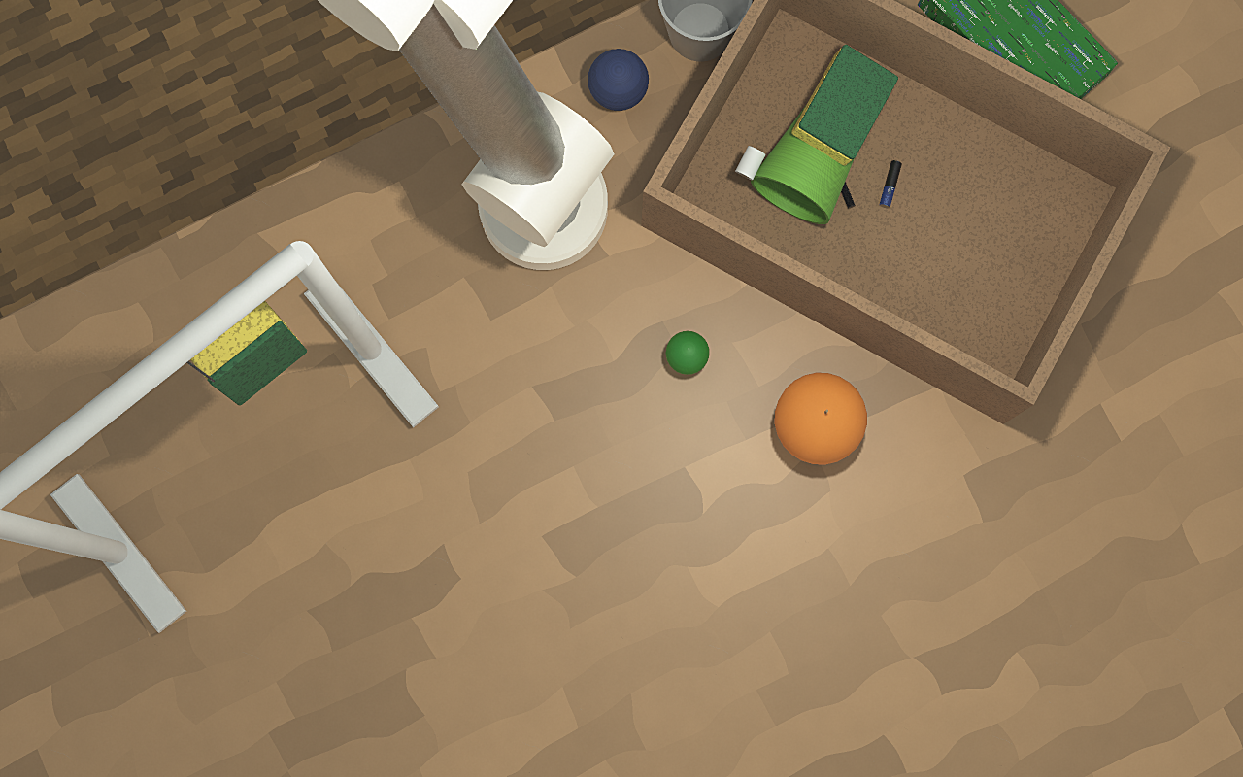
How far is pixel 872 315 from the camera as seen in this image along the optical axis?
1.516m

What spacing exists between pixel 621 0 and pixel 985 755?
57.51 inches

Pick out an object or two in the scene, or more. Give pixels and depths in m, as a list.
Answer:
- ball (618, 80): 1.616 m
- battery (890, 184): 1.645 m

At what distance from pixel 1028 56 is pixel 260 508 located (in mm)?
819

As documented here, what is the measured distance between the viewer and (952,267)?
1643mm

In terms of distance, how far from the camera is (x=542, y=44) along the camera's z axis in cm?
266.0

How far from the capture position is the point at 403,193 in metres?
1.655

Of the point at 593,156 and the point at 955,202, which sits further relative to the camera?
the point at 955,202

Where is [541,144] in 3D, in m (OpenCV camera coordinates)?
(-0.065, -0.199, 1.441)

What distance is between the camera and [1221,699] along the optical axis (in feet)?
5.198

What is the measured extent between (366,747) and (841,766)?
0.422 metres

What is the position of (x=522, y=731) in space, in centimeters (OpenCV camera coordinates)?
(-8.8, 30.6, 157.8)

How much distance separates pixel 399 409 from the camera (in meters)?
1.612

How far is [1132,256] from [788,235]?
32.1 centimetres

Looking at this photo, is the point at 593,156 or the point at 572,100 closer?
the point at 593,156

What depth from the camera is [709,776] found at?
61.89 inches

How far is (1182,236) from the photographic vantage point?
1.652m
